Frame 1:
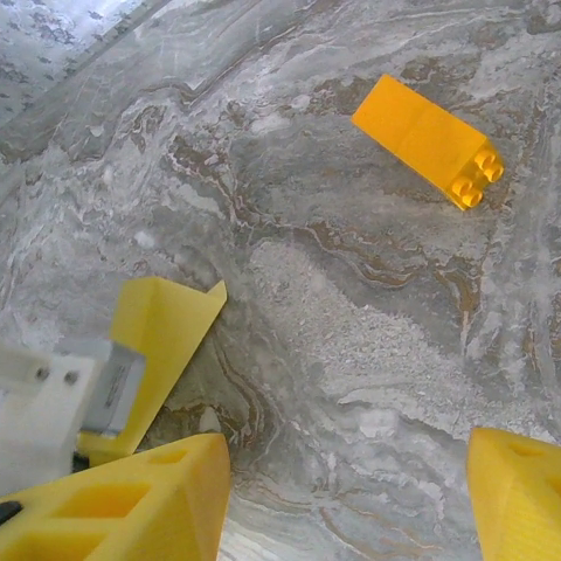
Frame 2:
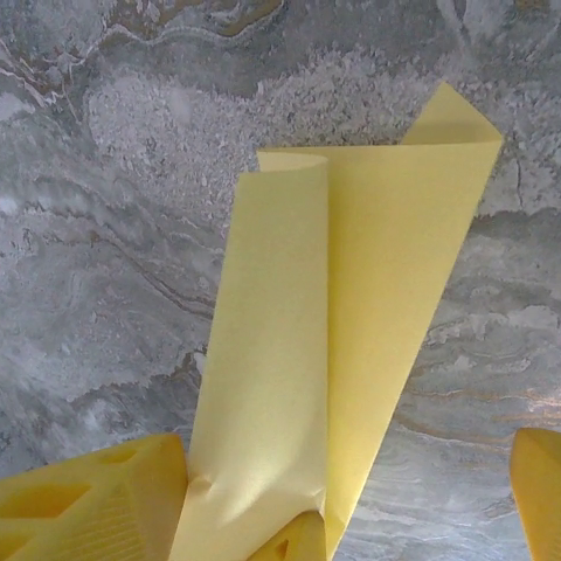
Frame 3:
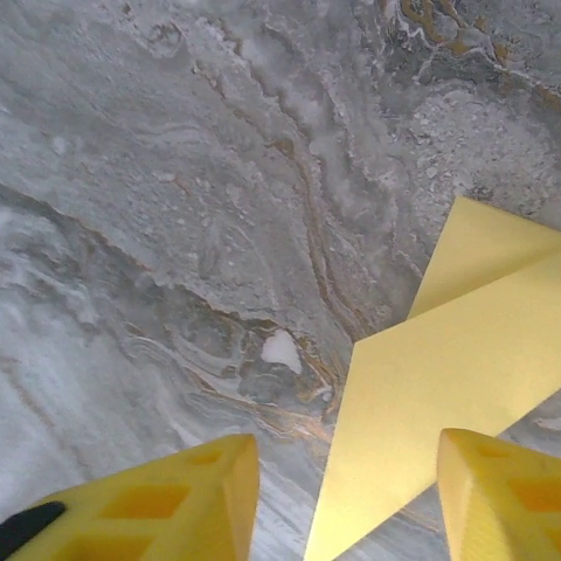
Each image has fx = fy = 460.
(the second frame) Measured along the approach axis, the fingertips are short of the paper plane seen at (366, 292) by 4.6cm.
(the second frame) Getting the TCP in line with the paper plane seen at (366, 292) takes 0.5cm right and 1.4cm up.
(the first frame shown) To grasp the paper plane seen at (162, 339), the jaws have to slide left.
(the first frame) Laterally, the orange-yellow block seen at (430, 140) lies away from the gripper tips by 4.3cm right.
